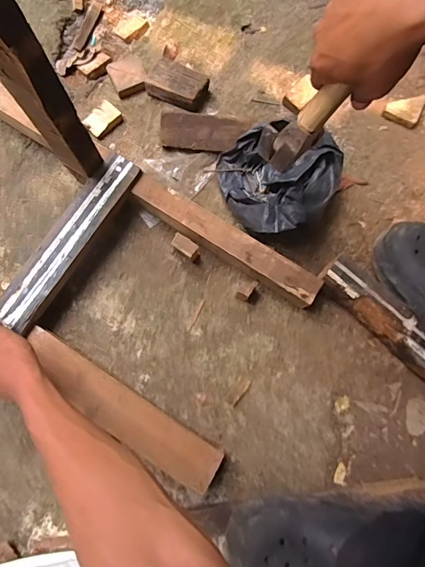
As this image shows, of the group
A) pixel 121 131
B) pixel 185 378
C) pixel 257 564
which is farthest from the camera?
pixel 121 131

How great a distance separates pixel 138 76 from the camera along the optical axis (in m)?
0.65

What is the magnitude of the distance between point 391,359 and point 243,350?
0.21m

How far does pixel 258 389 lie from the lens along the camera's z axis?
60.6cm

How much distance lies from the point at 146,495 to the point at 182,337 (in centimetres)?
28.6

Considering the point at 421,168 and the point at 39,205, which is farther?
the point at 421,168

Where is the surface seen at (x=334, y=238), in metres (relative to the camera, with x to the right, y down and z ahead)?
(0.190, -0.074, 0.657)

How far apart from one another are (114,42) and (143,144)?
25.0 centimetres

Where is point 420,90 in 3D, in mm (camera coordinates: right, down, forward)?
(367, -345, 719)

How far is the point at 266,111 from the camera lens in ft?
2.25

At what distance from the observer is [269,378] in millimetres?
608

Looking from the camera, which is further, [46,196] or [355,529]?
[46,196]

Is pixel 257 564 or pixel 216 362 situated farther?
pixel 216 362

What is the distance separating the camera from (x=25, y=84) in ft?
1.18

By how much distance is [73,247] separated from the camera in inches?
21.95

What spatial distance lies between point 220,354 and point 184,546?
1.032 feet

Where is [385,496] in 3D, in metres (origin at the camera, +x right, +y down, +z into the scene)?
(0.216, 0.266, 0.574)

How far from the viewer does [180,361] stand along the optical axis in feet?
1.97

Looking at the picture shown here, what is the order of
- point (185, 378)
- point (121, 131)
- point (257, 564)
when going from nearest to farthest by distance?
point (257, 564) < point (185, 378) < point (121, 131)

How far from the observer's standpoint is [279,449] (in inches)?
23.45

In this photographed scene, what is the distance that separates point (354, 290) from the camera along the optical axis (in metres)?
0.60

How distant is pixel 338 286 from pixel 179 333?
9.42 inches

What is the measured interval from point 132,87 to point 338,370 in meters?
0.56
